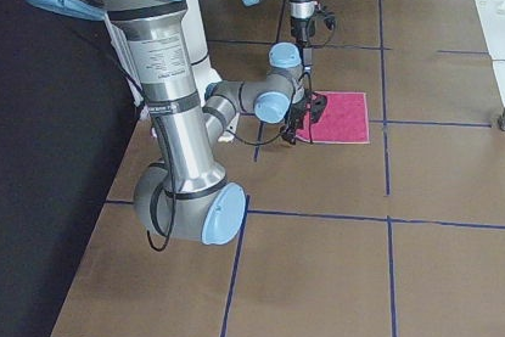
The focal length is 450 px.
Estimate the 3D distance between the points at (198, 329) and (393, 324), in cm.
46.0
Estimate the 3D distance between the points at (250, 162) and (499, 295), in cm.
78.5
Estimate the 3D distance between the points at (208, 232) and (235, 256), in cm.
37.5
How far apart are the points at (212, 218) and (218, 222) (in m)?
0.012
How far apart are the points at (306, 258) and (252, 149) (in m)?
0.431
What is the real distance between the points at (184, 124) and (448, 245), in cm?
77.0
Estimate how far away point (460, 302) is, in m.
1.100
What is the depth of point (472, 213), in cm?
126.0
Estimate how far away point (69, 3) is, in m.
0.643
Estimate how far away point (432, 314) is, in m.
1.082
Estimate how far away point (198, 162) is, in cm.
77.1
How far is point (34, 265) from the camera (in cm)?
111.7
